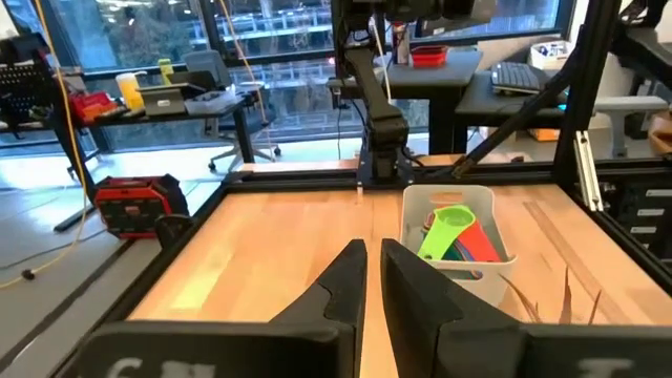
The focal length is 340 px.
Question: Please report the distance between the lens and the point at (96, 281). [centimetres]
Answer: 186.1

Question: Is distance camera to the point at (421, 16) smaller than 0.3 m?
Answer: No

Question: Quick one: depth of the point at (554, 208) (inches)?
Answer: 24.1

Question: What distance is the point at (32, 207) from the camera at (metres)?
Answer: 2.759

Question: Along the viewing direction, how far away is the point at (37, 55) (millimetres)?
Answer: 1776

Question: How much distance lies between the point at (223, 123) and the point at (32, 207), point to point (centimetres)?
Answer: 172.4

